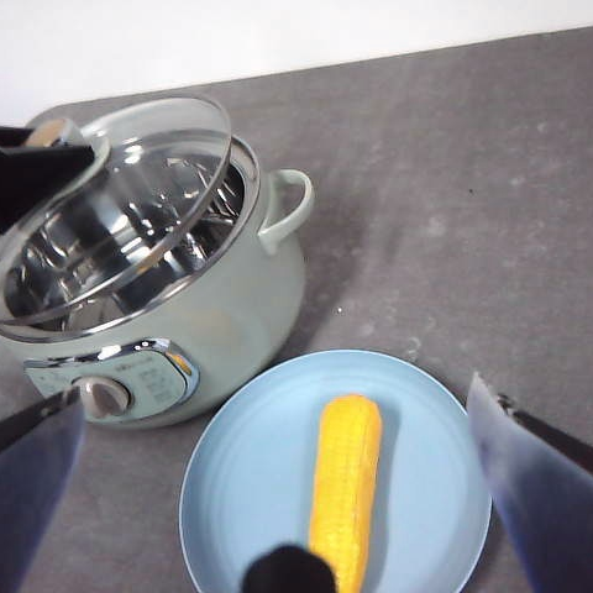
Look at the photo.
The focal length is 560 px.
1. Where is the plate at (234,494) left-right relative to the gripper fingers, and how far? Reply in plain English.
Relative to the jaws, the side-to-side position of the plate at (234,494) is 0.032 meters to the left.
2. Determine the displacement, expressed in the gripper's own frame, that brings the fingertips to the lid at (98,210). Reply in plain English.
The TCP reaches the lid at (98,210) after a tool-frame translation of 0.165 meters to the left, 0.040 meters down and 0.385 meters forward.
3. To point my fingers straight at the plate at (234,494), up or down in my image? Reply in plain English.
Seen from the hand camera, aiming at the plate at (234,494) calls for a shift down.
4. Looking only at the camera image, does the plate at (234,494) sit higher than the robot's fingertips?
No.
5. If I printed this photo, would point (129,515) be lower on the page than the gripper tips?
Yes.
